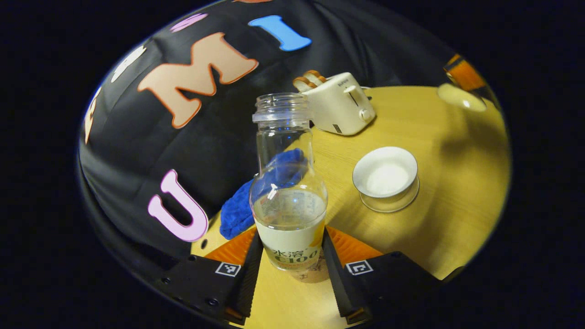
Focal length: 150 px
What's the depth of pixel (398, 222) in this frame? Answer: I'd estimate 14.5 centimetres.
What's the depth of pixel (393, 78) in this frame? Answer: I'd estimate 43.3 centimetres.
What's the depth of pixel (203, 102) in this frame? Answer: I'd estimate 34.4 centimetres.
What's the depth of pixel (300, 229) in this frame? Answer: I'd estimate 9.4 centimetres.
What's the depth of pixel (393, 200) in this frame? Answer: I'd estimate 16.1 centimetres.
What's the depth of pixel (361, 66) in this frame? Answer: I'd estimate 43.3 centimetres.
